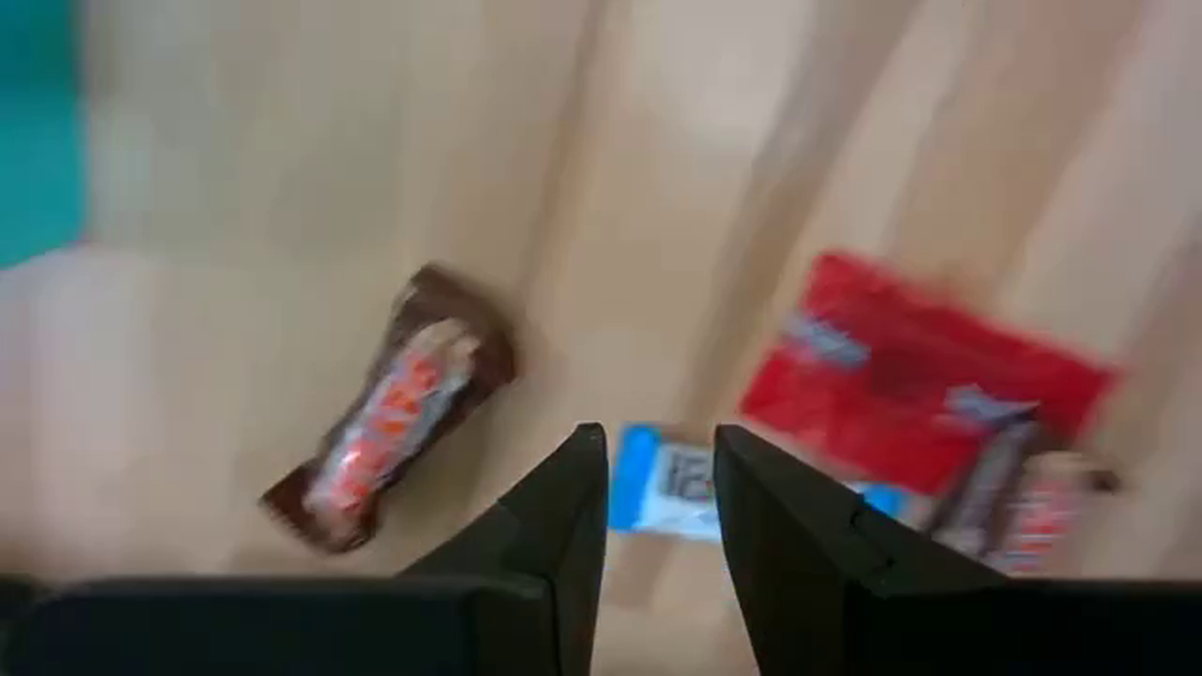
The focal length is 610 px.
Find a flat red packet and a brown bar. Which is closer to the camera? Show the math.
Flat red packet: pixel (921, 378), depth ≈ 19.5 cm
Brown bar: pixel (389, 430), depth ≈ 17.3 cm
Depths: 17.3 < 19.5
Closer to the camera: brown bar
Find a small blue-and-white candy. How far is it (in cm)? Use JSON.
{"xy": [662, 487], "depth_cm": 19.8}
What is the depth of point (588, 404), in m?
0.20
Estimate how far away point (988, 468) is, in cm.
20.2
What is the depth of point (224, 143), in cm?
17.0
